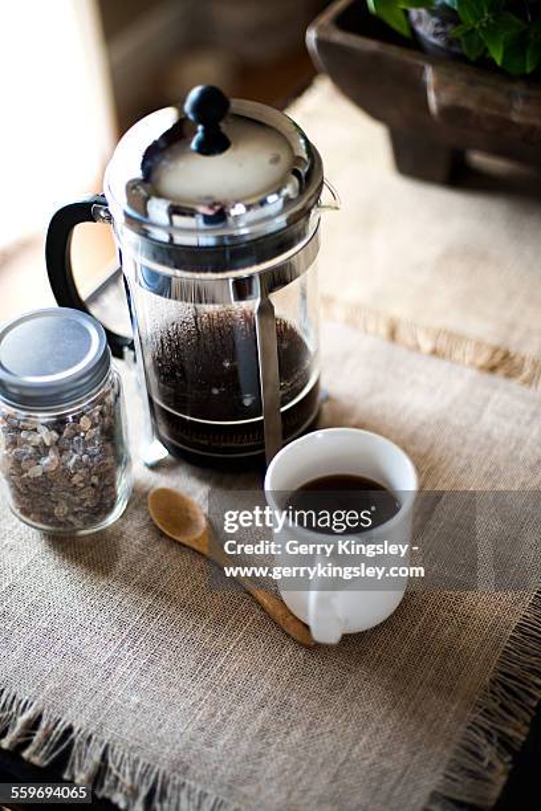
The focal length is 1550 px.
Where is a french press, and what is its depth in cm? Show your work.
Location: (214, 272)
Opposite edges: (195, 89), (232, 457)
Apparent size = √((232 − 195)² + (457 − 89)²) = 370 px
True size ≈ 19.3 cm
Distance from the camera = focal length × true size ÷ apparent size = 1550 × 19.3 ÷ 370 = 80.9 cm
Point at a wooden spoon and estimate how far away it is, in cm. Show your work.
Location: (199, 538)
Opposite edges: (151, 490), (312, 644)
Apparent size = √((312 − 151)² + (644 − 490)²) = 223 px
True size ≈ 12.6 cm
Distance from the camera = focal length × true size ÷ apparent size = 1550 × 12.6 ÷ 223 = 87.6 cm
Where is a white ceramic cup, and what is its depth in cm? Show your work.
Location: (398, 529)
Opposite edges: (340, 638), (342, 428)
Apparent size = √((342 − 340)² + (638 − 428)²) = 210 px
True size ≈ 10.8 cm
Distance from the camera = focal length × true size ÷ apparent size = 1550 × 10.8 ÷ 210 = 79.7 cm
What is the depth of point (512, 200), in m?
1.106
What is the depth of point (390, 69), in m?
1.010
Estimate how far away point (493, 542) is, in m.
0.864
